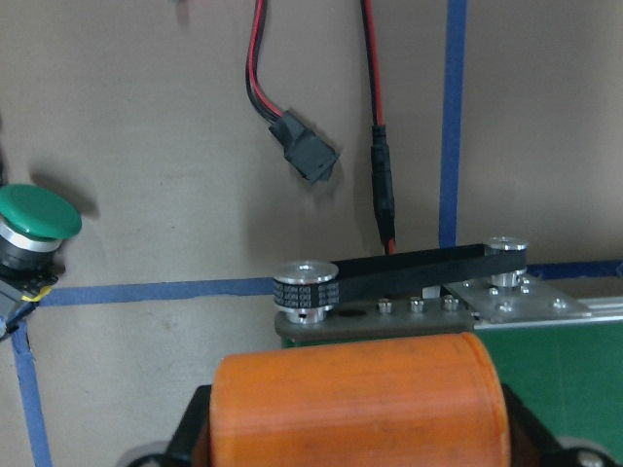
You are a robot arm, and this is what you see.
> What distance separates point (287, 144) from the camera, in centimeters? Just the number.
22.4
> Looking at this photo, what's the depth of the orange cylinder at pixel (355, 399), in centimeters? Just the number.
11.0
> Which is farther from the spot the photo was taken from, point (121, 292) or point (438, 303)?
point (121, 292)
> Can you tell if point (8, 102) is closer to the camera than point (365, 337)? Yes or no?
No.
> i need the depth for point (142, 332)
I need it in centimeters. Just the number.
25.4
